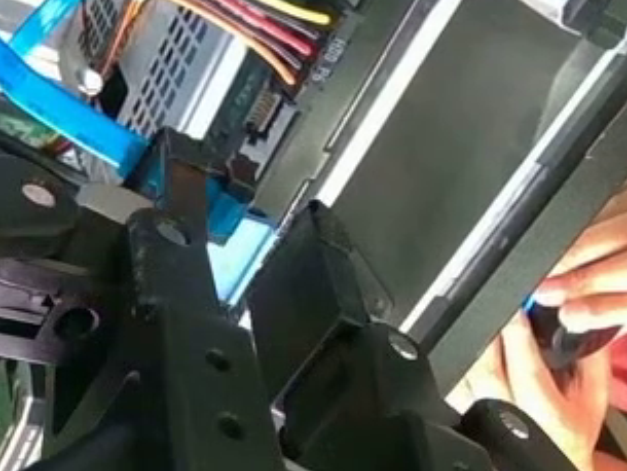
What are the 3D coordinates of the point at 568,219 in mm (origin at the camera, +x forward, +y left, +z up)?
(222, -65, 4)

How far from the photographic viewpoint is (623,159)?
0.216 metres

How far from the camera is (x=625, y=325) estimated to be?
49.4 cm

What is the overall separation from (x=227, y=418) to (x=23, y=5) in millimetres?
267

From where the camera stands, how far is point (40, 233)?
101mm

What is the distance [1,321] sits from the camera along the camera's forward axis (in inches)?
4.06

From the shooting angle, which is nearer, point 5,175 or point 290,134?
point 5,175

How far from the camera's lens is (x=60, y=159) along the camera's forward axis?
27.4cm

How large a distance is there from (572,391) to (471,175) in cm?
31.8

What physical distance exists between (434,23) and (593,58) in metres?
0.041

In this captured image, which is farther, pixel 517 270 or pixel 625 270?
pixel 625 270

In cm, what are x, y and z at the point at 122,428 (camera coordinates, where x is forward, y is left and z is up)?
(8.3, 2.0, -2.0)

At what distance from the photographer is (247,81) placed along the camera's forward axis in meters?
0.196

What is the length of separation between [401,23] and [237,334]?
0.119m

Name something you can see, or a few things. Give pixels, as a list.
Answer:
- blue ribbon cable (15, 23)

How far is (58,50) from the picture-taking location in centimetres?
30.0

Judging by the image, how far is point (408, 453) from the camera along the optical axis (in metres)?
0.096

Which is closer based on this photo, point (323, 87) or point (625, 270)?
point (323, 87)
